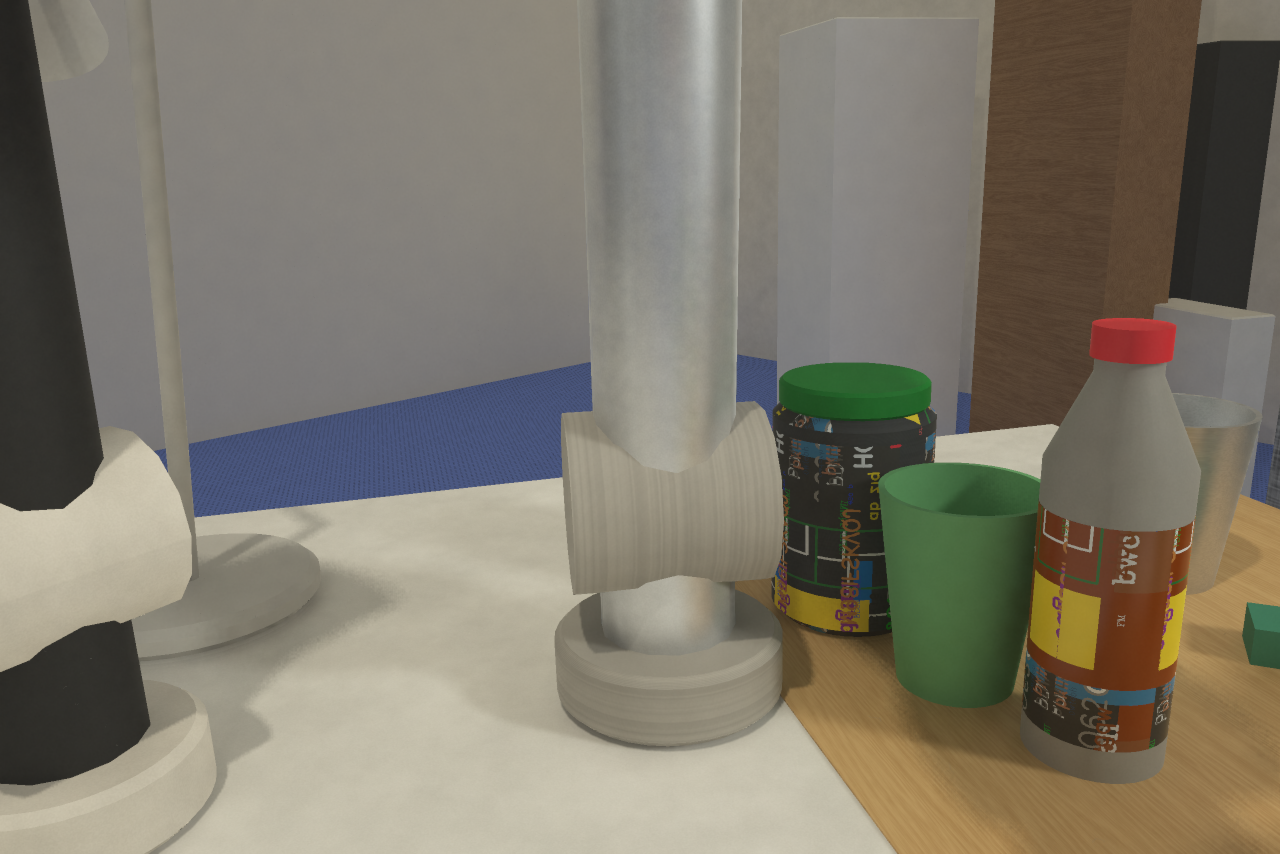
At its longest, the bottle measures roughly 0.193 m.
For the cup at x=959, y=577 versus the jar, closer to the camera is the cup.
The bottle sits 0.389 m from the camera.
